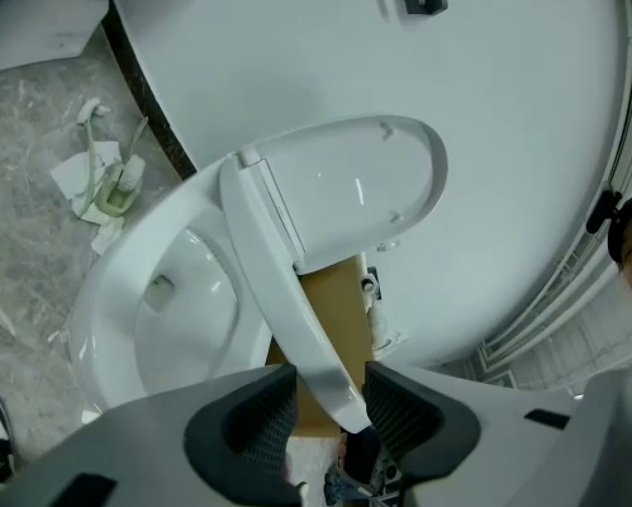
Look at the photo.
(1) does the upright lid at column 356, row 183 sit further than 300 millimeters away from the lens
(Y/N)
Solution: Y
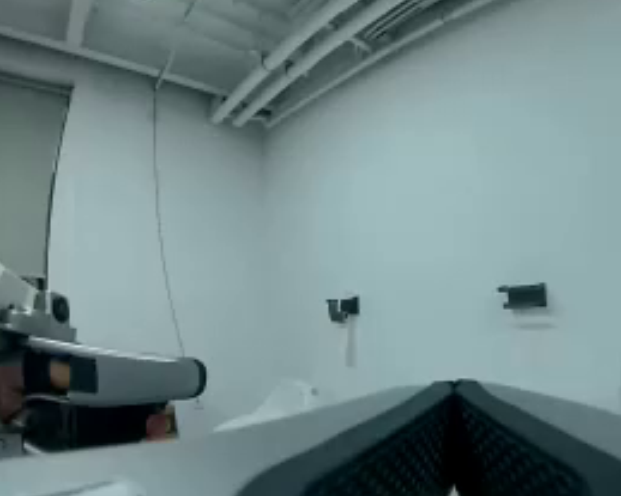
(2) does the surface at column 531, row 248 sit further than 520 millimeters away from the lens
(Y/N)
Solution: Y
